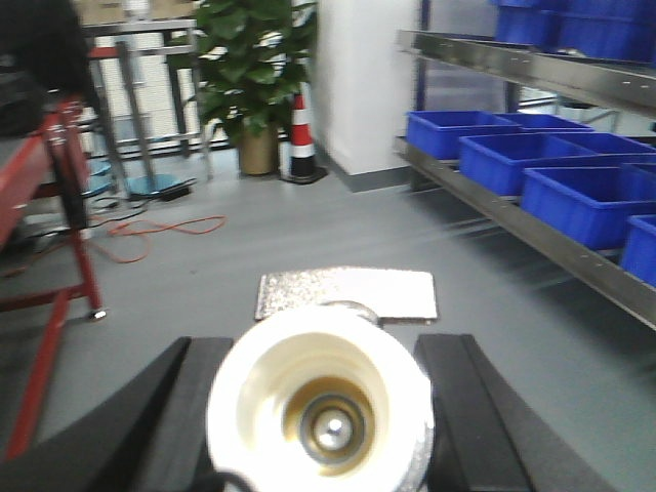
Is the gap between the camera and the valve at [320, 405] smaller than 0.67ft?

yes

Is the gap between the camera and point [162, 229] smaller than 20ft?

yes

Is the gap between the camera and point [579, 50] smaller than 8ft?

yes

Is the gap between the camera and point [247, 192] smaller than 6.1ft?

no

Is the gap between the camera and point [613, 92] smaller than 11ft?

yes

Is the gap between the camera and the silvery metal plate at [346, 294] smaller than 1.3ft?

yes

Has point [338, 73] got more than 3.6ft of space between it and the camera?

yes

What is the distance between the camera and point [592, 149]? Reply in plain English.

Estimated at 7ft.

